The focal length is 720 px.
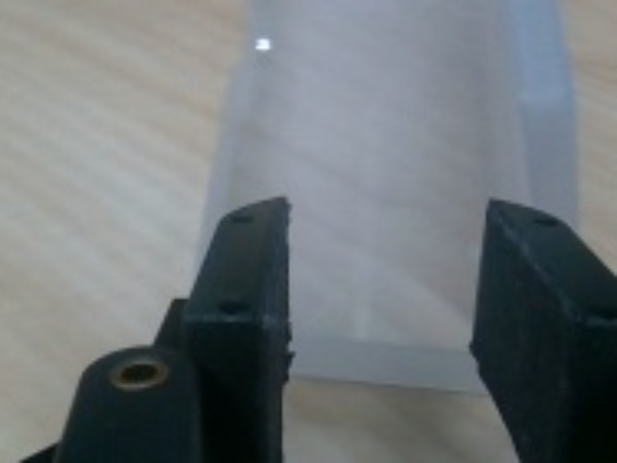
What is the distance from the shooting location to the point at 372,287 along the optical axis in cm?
16.7

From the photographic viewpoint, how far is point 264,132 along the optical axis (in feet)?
0.634

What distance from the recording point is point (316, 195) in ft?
0.599

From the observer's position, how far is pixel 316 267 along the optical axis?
0.557 ft

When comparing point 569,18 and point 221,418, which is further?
point 569,18

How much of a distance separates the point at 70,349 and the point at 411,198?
0.296ft

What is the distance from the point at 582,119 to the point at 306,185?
0.084m

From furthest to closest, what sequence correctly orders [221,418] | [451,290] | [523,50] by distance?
[523,50]
[451,290]
[221,418]

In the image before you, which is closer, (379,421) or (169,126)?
(379,421)

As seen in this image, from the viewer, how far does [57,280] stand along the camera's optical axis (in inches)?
6.42

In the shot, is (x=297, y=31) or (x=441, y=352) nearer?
(x=441, y=352)

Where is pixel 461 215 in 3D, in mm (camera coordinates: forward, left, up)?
(183, -39, 4)

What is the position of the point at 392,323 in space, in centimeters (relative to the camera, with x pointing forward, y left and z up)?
(16.2, -1.9, -2.1)

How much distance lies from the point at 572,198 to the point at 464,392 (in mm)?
66

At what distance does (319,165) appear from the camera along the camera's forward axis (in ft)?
0.618

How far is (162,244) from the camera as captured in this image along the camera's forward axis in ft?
0.559

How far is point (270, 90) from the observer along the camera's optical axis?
202 millimetres

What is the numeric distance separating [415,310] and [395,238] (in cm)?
2.0

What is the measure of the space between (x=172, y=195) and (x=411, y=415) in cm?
7.9

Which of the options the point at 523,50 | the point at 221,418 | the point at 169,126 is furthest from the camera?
the point at 523,50

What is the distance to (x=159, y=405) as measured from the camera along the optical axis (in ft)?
0.217

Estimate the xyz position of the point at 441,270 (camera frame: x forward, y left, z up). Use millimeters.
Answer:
(172, -32, -9)

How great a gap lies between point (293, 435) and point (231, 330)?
0.080 metres
